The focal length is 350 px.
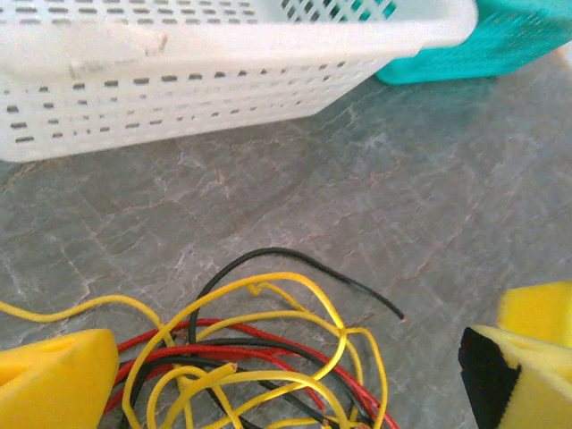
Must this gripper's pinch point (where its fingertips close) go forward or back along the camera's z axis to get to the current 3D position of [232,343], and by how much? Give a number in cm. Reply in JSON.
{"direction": "forward", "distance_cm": 6.8}

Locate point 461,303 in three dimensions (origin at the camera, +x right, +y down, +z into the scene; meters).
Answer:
(0.119, 0.058, 0.232)

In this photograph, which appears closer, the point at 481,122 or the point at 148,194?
the point at 148,194

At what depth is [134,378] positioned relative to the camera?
0.464 feet

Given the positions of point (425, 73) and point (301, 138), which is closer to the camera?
point (301, 138)

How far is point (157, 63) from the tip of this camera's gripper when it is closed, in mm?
83

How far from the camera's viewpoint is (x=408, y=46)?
0.465 ft

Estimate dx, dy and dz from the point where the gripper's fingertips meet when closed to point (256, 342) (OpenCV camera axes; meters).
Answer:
(-0.013, 0.026, 0.073)

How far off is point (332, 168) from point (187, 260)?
0.116 m

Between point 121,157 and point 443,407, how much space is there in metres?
0.227

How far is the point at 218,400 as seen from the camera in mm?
150

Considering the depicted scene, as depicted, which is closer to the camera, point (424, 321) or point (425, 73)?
point (424, 321)

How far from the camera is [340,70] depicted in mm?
173

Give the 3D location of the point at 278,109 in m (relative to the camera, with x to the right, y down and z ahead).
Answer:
(-0.002, -0.061, 0.204)

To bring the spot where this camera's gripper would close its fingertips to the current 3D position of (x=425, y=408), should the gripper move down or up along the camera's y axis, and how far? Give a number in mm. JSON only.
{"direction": "down", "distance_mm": 72}

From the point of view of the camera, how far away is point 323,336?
18.9cm

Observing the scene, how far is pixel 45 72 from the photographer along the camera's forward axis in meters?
0.082

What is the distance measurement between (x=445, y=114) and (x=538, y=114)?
14.4 centimetres

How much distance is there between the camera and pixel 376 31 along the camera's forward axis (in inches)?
5.32

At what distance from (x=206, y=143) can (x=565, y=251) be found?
0.997ft

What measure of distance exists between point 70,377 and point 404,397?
17.3cm

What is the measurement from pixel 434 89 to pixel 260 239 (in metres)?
0.236

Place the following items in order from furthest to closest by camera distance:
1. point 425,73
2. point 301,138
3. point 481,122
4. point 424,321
point 481,122 → point 425,73 → point 301,138 → point 424,321

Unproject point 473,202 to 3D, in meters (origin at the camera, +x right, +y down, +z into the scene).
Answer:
(0.152, -0.010, 0.277)

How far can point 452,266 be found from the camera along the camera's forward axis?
0.793 ft

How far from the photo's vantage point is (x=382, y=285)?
21.5 centimetres

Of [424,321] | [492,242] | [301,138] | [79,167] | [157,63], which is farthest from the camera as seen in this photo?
[492,242]
